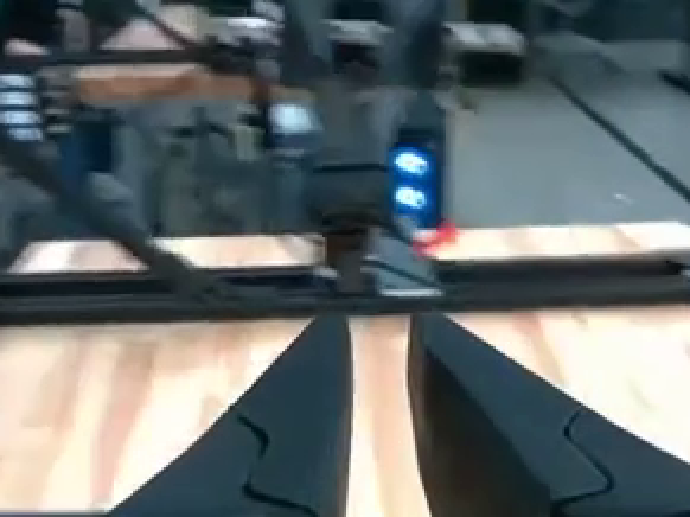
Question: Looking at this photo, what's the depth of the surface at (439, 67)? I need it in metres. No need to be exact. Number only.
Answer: 0.43

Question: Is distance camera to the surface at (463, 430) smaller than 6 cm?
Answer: no

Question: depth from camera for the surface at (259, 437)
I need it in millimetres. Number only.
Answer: 70

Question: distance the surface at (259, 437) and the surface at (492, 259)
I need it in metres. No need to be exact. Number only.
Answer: 0.75

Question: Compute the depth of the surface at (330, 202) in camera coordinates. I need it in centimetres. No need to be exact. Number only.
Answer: 68

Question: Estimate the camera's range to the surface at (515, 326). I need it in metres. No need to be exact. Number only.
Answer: 0.72

